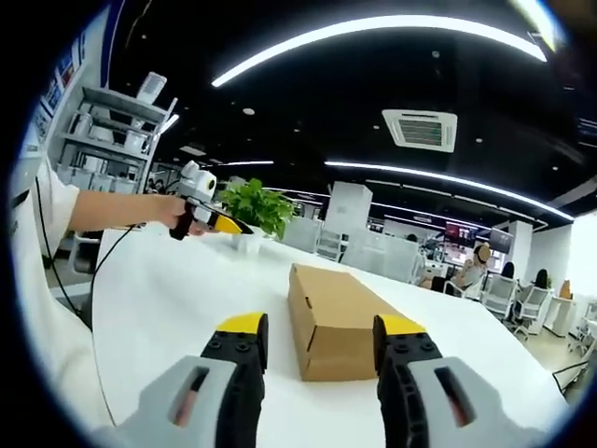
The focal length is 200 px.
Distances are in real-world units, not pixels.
The direct distance between the spot at pixel (x=358, y=316) and the spot at pixel (x=326, y=268) works out to 75 cm.
The z-distance from the camera to the spot at pixel (x=355, y=233) is 130 cm.
The spot at pixel (x=202, y=265) is at a depth of 53 cm.
The spot at pixel (x=358, y=316) appears at a camera distance of 24 cm.
Weighing the spot at pixel (x=343, y=80) against the spot at pixel (x=408, y=345) for camera distance, the nearer is the spot at pixel (x=408, y=345).
Between the spot at pixel (x=326, y=268) and the spot at pixel (x=272, y=340), the more distant from the lens is the spot at pixel (x=326, y=268).
